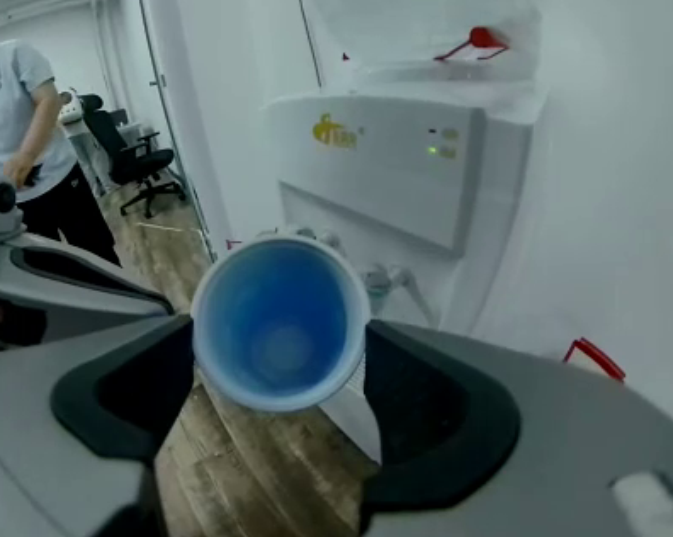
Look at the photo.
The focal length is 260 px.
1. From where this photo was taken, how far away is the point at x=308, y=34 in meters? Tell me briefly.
0.407m or so.
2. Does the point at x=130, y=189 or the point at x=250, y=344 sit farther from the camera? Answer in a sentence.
The point at x=130, y=189 is further.
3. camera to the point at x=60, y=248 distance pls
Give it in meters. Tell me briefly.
0.099m.
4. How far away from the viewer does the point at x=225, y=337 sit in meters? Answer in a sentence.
That's 0.105m.
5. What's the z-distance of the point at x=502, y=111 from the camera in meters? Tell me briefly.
Somewhere near 0.122m.
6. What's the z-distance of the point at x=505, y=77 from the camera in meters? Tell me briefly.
Maybe 0.178m.
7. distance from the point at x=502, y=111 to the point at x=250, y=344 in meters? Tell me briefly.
About 0.180m apart.
